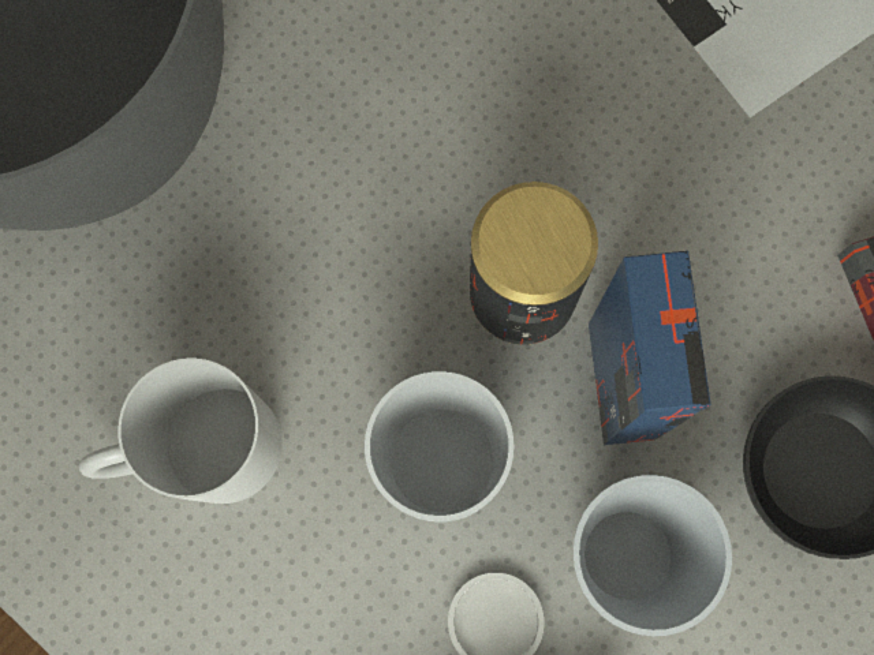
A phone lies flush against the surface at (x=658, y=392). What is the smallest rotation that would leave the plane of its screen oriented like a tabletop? ~0°
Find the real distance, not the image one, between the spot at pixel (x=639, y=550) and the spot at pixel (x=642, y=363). ~181 mm
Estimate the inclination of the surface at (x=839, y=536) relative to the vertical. ~46°
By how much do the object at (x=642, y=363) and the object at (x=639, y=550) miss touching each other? ~26 mm
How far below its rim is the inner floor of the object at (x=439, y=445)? ~94 mm
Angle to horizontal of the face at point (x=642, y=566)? ~0°
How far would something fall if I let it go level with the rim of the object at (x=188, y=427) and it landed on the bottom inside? ~92 mm
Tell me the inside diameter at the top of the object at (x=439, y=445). ~72 mm
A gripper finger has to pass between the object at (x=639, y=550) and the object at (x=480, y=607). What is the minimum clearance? ~29 mm
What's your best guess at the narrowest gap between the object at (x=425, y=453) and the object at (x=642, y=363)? ~58 mm
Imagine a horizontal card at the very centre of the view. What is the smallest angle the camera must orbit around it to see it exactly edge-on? ~79°
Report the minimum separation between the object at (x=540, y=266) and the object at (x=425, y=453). ~43 mm
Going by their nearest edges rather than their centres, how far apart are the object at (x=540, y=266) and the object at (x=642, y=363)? ~11 mm
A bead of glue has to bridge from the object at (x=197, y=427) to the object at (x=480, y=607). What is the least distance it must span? ~130 mm
